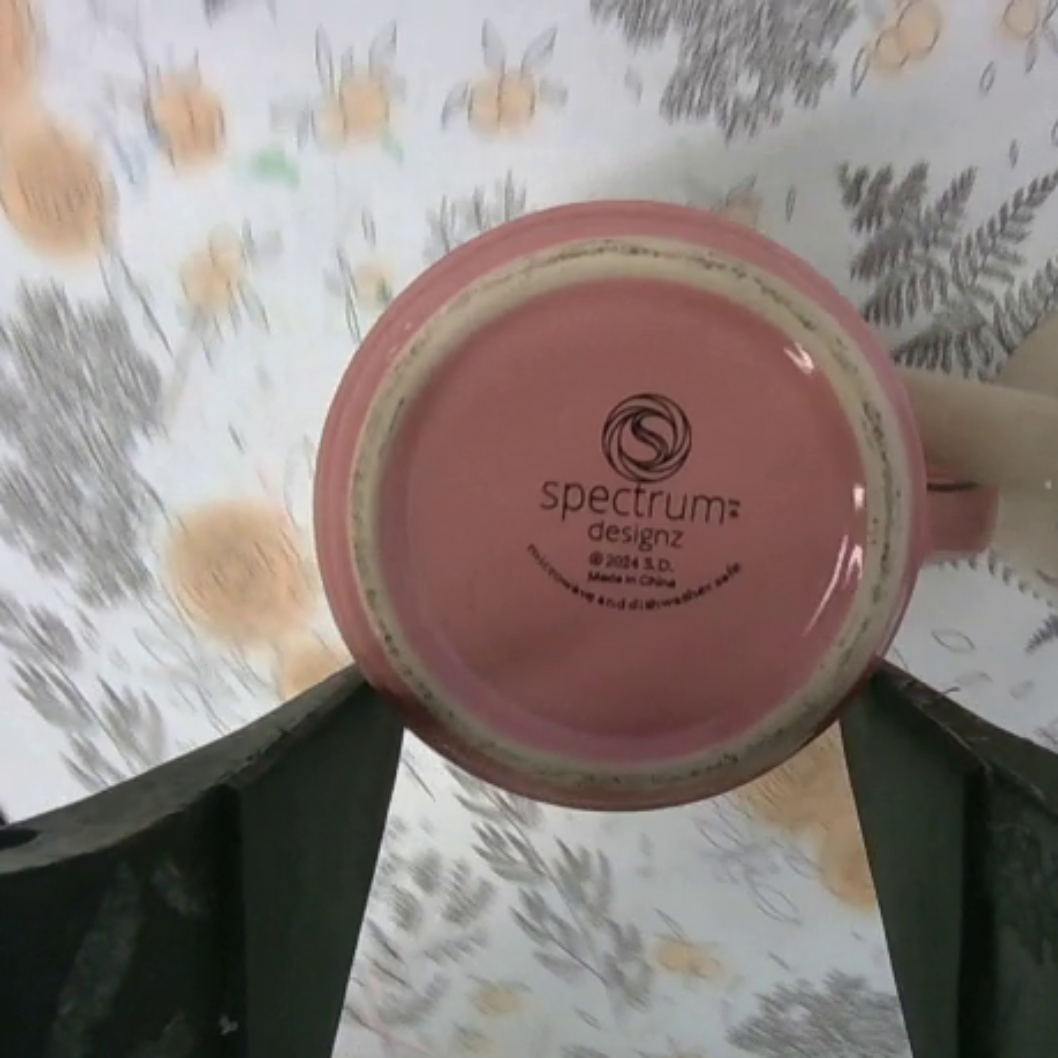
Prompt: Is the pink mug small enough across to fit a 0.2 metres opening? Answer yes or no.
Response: Yes.

